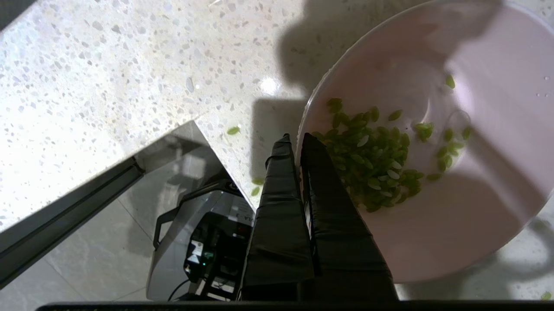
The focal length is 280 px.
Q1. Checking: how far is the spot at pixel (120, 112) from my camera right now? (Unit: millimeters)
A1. 166 millimeters

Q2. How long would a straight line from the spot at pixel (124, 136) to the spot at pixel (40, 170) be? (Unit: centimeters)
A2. 7.0 centimeters

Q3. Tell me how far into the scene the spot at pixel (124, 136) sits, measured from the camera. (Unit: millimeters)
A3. 172 millimeters

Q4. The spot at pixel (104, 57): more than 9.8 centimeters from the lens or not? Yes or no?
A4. yes

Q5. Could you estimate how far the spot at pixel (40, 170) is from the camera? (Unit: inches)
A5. 7.4 inches

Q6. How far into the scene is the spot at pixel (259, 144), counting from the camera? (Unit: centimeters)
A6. 16.5 centimeters

